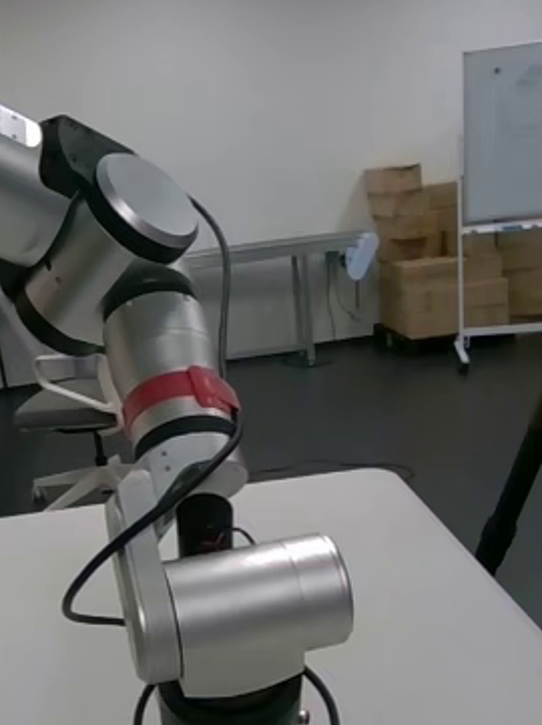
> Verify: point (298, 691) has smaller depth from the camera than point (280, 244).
Yes
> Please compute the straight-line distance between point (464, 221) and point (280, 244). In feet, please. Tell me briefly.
Straight line: 3.4 ft.
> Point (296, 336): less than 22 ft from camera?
Yes
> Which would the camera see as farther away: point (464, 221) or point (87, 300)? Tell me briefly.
Farther: point (464, 221)
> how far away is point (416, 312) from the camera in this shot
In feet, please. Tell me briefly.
Approximately 15.8 ft.
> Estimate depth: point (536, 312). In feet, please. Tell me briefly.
The depth is 16.4 ft.
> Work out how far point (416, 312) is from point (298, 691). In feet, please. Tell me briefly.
14.7 ft
